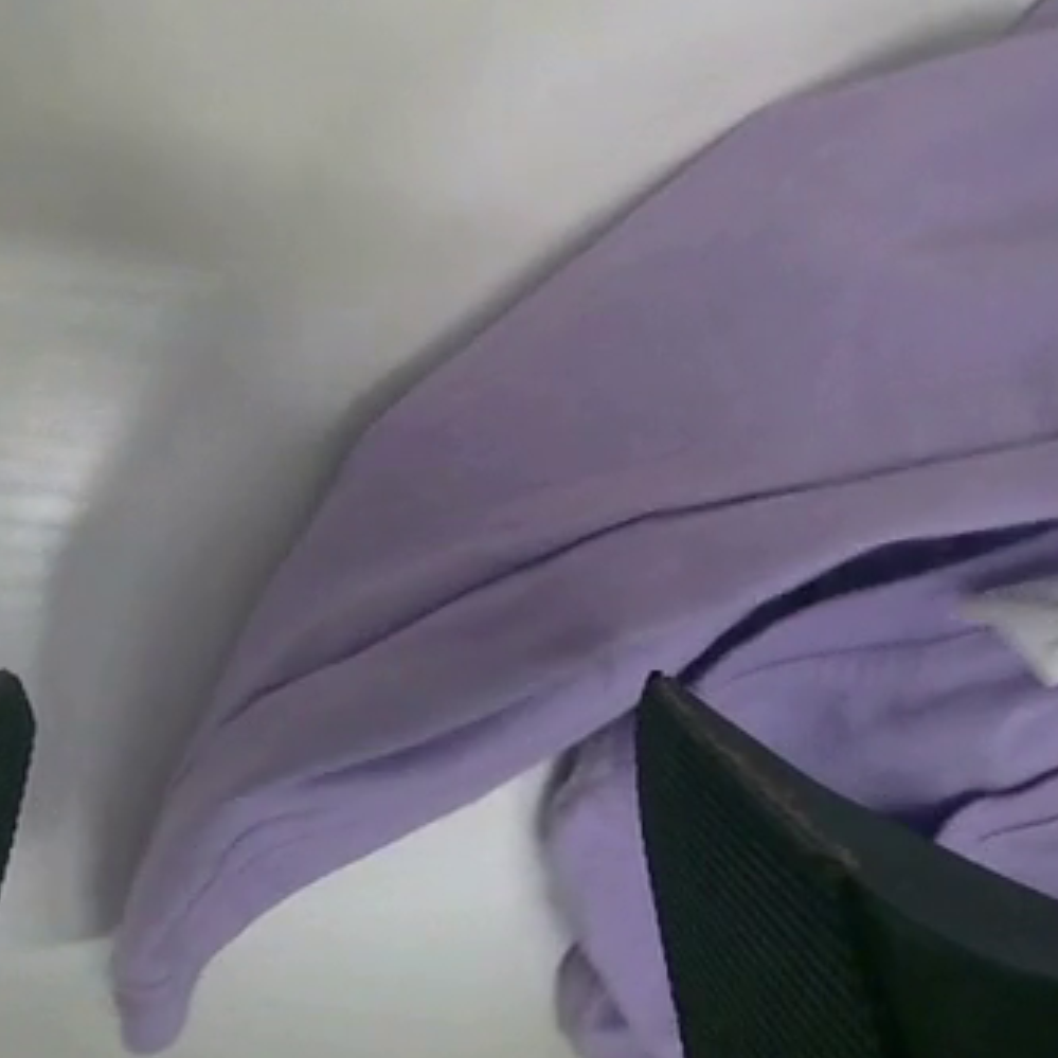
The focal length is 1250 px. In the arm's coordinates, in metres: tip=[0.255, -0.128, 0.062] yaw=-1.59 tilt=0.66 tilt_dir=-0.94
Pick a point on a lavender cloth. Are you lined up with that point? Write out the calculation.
Lavender cloth: at (1021, 306)
Where the gripper would land if lowered straight down: (154, 523)
Error right in the picture ≈ 0.163 m
Error up in the picture ≈ 0.016 m
Picture right, in the arm's axes = (cos(yaw), sin(yaw)) = (cos(-1.59), sin(-1.59)) = (-0.019, -1.000)
Picture up, in the arm's axes = (-sin(yaw), cos(yaw)) = (1.000, -0.019)
Move = error right · picture right + error up · picture up = 0.163 · (-0.019, -1.000) + 0.016 · (1.000, -0.019) = (0.013, -0.163) m
Goal = tip + move = (0.255, -0.128) + (0.013, -0.163) = (0.268, -0.291) m
Length of the move = √(0.013² + (-0.163)²) = 0.164 m
Lined up (within 0.02 m)? 0.164 ≥ 0.02, so no
